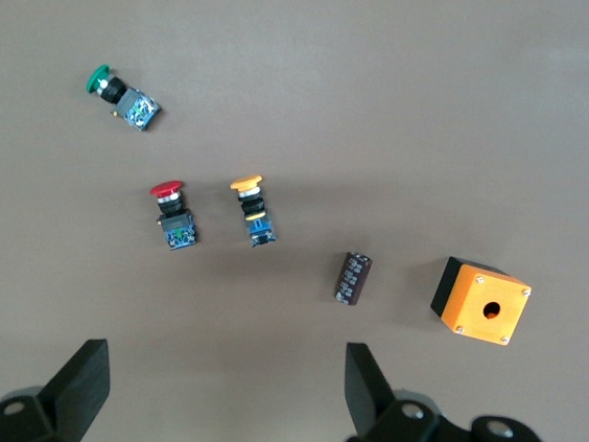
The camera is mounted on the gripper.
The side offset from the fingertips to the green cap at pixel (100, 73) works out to 158 millimetres left.
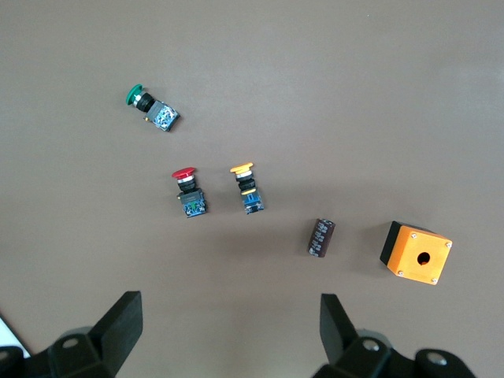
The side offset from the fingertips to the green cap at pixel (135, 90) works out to 167 millimetres left.
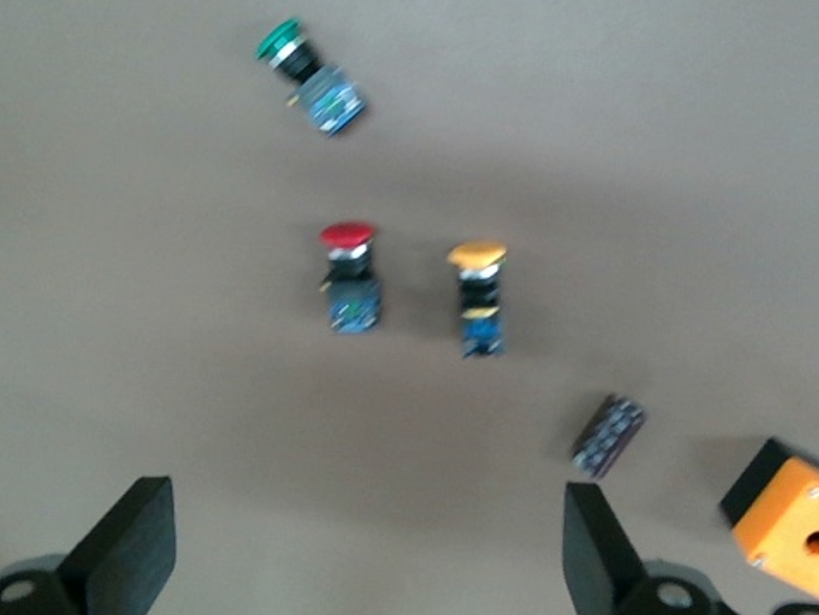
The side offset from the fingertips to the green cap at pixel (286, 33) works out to 74 millimetres left.
